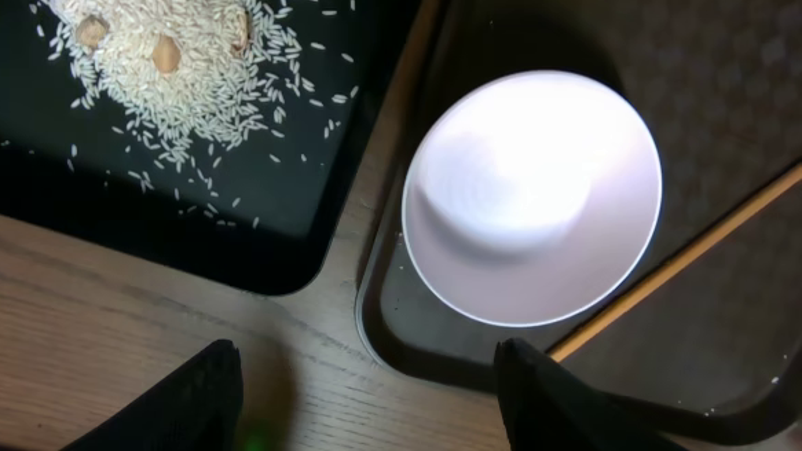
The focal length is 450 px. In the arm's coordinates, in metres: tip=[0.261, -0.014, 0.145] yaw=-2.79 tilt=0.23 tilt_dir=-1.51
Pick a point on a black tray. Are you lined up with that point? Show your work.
Black tray: pixel (11, 178)
Going straight down, the gripper lands at: (346, 204)
Error right in the picture ≈ -0.176 m
Error up in the picture ≈ 0.012 m
Picture right, in the arm's axes = (cos(yaw), sin(yaw)) = (cos(-2.79), sin(-2.79)) = (-0.939, -0.344)
Picture up, in the arm's axes = (-sin(yaw), cos(yaw)) = (0.344, -0.939)
Move = error right × picture right + error up × picture up = -0.176 × (-0.939, -0.344) + 0.012 × (0.344, -0.939) = (0.169, 0.049) m
New position = tip + move = (0.261, -0.014) + (0.169, 0.049) = (0.430, 0.035) m
Length of the move = √(0.169² + 0.049²) = 0.176 m
Lined up (within 0.02 m)? 0.176 ≥ 0.02, so no
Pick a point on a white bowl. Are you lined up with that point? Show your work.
White bowl: pixel (531, 202)
Going straight down, the gripper lands at: (346, 204)
Error right in the picture ≈ 0.101 m
Error up in the picture ≈ -0.001 m
Picture right, in the arm's axes = (cos(yaw), sin(yaw)) = (cos(-2.79), sin(-2.79)) = (-0.939, -0.344)
Picture up, in the arm's axes = (-sin(yaw), cos(yaw)) = (0.344, -0.939)
Move = error right × picture right + error up × picture up = 0.101 × (-0.939, -0.344) + (-0.001) × (0.344, -0.939) = (-0.095, -0.034) m
New position = tip + move = (0.261, -0.014) + (-0.095, -0.034) = (0.166, -0.048) m
Length of the move = √((-0.095)² + (-0.034)²) = 0.101 m
Lined up (within 0.02 m)? 0.101 ≥ 0.02, so no
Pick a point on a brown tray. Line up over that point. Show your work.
Brown tray: pixel (678, 26)
Going straight down, the gripper lands at: (346, 204)
Error right in the picture ≈ 0.172 m
Error up in the picture ≈ 0.091 m
Picture right, in the arm's axes = (cos(yaw), sin(yaw)) = (cos(-2.79), sin(-2.79)) = (-0.939, -0.344)
Picture up, in the arm's axes = (-sin(yaw), cos(yaw)) = (0.344, -0.939)
Move = error right × picture right + error up × picture up = 0.172 × (-0.939, -0.344) + 0.091 × (0.344, -0.939) = (-0.130, -0.145) m
New position = tip + move = (0.261, -0.014) + (-0.130, -0.145) = (0.131, -0.159) m
Length of the move = √((-0.130)² + (-0.145)²) = 0.195 m
Lined up before moving (within 0.02 m)? 0.195 ≥ 0.02, so no
